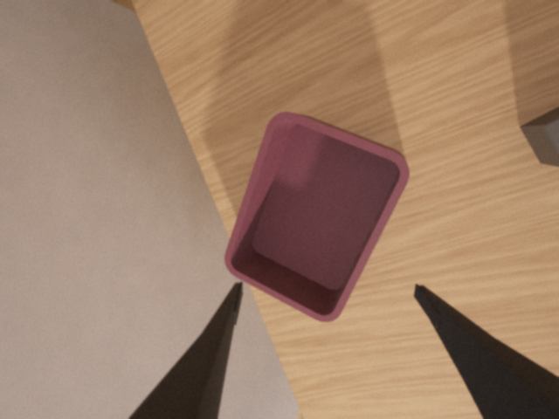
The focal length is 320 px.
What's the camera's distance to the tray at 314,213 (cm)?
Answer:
29.1 centimetres
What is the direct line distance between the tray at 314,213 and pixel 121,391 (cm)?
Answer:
37.2 centimetres
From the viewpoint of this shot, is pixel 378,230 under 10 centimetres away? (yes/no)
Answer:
no
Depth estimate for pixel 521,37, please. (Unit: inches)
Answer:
8.6 inches
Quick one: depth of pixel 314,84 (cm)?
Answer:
26.9 centimetres
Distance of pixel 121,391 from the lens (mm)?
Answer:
432 millimetres
